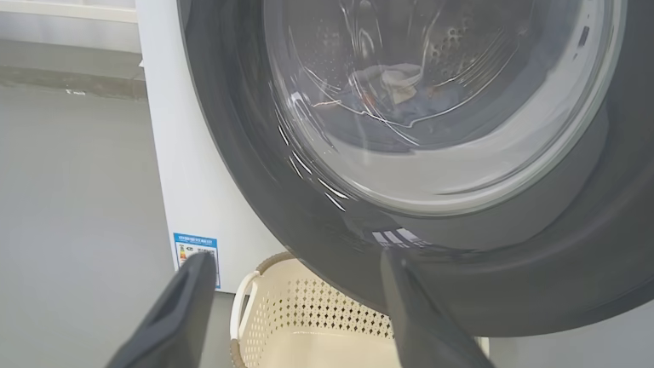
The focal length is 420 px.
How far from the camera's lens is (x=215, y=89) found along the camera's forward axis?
435 millimetres

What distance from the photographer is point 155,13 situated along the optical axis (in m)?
0.436

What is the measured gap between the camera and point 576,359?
24.95 inches

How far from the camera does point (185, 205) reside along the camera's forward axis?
557 millimetres

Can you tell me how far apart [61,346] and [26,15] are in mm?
1106

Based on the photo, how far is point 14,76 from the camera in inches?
45.01

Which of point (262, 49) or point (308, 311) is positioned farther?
point (308, 311)

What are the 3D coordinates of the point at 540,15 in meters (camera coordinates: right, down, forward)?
(0.219, -0.172, 0.434)

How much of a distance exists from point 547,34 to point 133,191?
30.43 inches

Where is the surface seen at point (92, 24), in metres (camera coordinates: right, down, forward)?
(-0.691, -0.472, 1.202)

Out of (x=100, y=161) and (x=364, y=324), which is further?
(x=100, y=161)

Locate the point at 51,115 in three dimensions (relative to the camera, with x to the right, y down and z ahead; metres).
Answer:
(-0.734, -0.183, 1.081)

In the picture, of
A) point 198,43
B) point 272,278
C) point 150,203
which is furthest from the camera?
point 150,203

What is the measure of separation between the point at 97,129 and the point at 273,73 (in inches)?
31.30

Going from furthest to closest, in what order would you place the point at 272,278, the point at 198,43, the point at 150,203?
the point at 150,203
the point at 272,278
the point at 198,43

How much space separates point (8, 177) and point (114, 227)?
299 mm

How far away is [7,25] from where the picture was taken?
1.217m

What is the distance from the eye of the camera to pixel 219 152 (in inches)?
18.67

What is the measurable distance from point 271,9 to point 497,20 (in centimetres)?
23.6

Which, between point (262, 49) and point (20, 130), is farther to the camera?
point (20, 130)

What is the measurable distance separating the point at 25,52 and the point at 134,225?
82.9 cm

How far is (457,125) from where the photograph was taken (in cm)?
50.1

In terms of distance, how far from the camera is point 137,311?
62.1 cm
